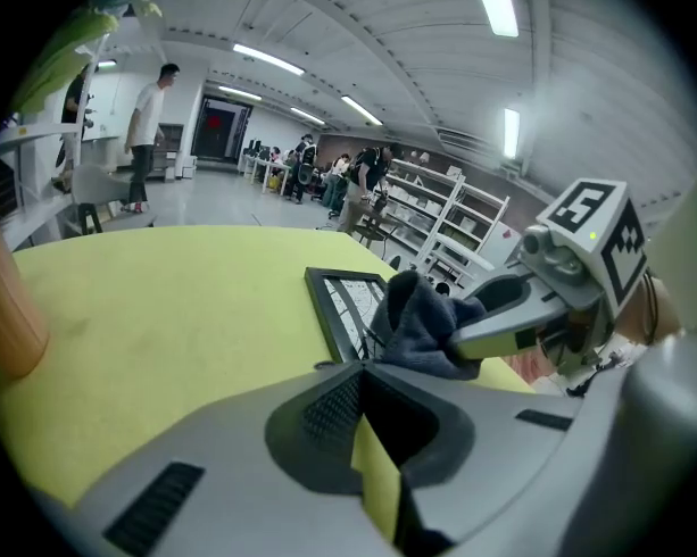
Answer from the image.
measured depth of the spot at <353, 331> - 0.15 m
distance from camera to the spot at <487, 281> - 0.14 m
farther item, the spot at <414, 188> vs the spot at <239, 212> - the spot at <414, 188>
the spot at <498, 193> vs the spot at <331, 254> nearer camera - the spot at <331, 254>
